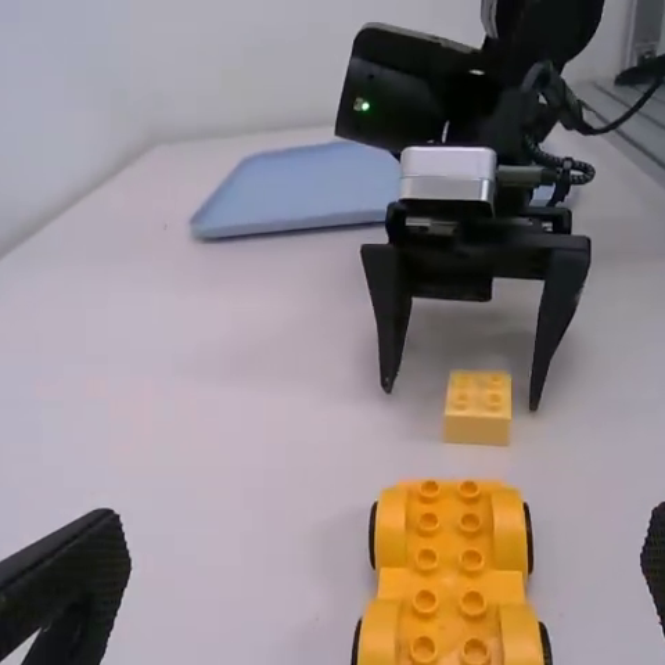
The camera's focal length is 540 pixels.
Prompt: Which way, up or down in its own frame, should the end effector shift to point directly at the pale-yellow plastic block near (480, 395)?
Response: down

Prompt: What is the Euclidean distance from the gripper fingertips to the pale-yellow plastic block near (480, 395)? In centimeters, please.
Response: 18.2

